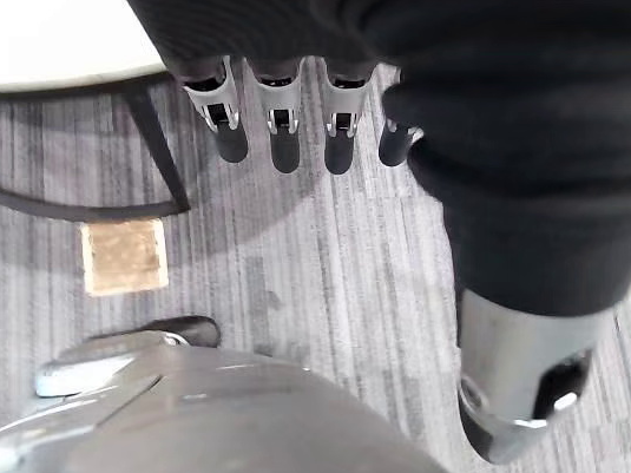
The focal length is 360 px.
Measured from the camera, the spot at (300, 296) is 58.9 centimetres away.
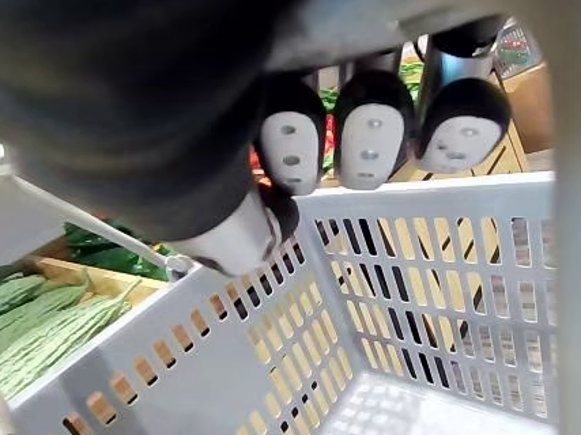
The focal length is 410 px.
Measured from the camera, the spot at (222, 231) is 9.2 centimetres away.
